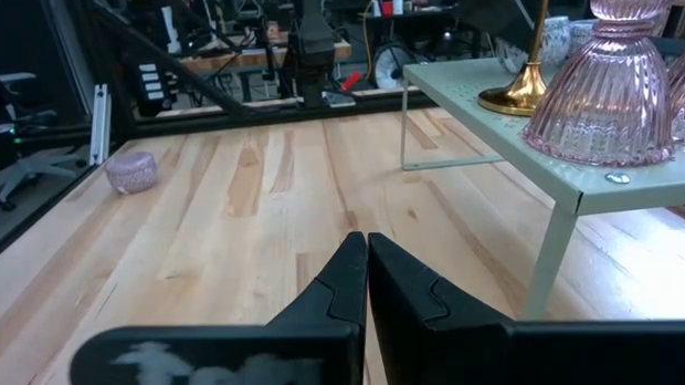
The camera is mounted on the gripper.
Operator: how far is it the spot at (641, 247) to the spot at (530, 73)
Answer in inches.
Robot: 8.0 in.
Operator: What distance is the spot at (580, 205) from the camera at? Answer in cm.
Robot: 15.7 cm.
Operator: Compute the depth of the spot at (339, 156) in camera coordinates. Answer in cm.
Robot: 55.0 cm.
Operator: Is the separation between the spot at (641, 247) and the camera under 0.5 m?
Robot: Yes.
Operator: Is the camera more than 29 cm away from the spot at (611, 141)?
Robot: No.
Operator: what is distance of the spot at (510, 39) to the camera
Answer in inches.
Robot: 12.3 in.
